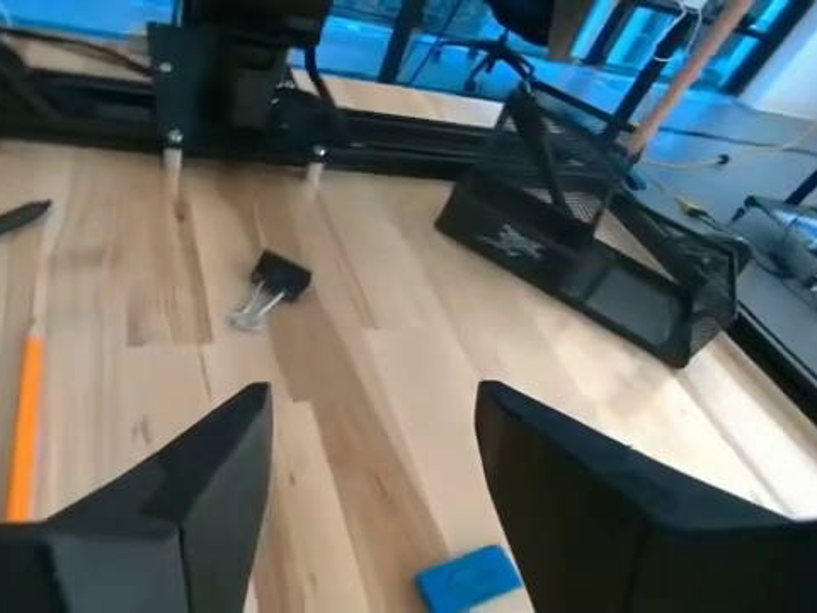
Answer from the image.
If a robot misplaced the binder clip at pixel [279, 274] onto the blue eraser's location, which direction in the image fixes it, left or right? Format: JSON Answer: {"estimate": "left"}
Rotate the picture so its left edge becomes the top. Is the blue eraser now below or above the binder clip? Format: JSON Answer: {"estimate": "below"}
